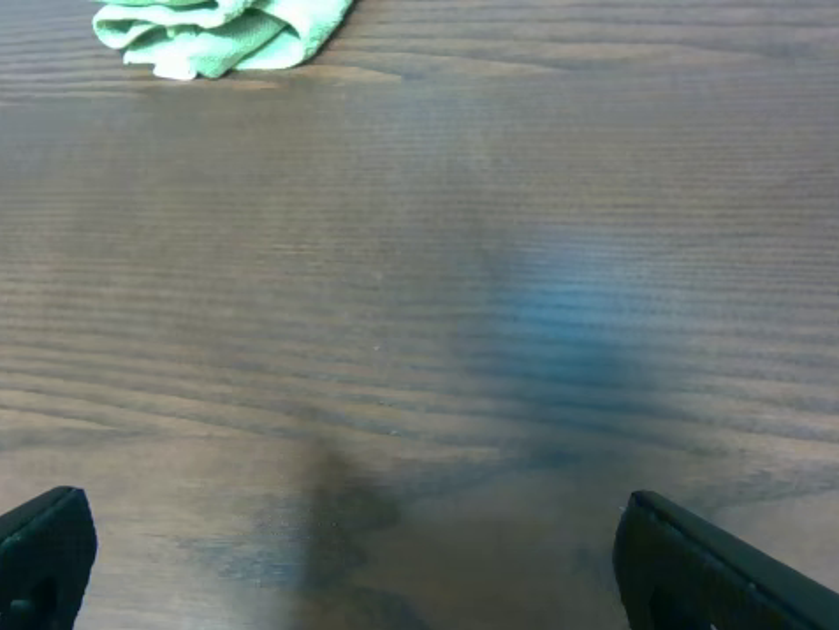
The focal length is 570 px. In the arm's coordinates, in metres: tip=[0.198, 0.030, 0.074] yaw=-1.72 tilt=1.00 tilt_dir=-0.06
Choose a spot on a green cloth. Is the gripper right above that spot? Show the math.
Green cloth: pixel (206, 37)
Where the gripper would land: (384, 580)
Offset right in the image ≈ -0.081 m
Offset up in the image ≈ 0.246 m
Image right, in the arm's axes = (cos(yaw), sin(yaw)) = (cos(-1.72), sin(-1.72)) = (-0.149, -0.989)
Image up, in the arm's axes = (-sin(yaw), cos(yaw)) = (0.989, -0.149)
Move = offset right × image right + offset up × image up = -0.081 × (-0.149, -0.989) + 0.246 × (0.989, -0.149) = (0.255, 0.043) m
Target = tip + move = (0.198, 0.030) + (0.255, 0.043) = (0.453, 0.073) m
Length of the move = √(0.255² + 0.043²) = 0.259 m
Lined up (within 0.02 m)? 0.259 ≥ 0.02, so no
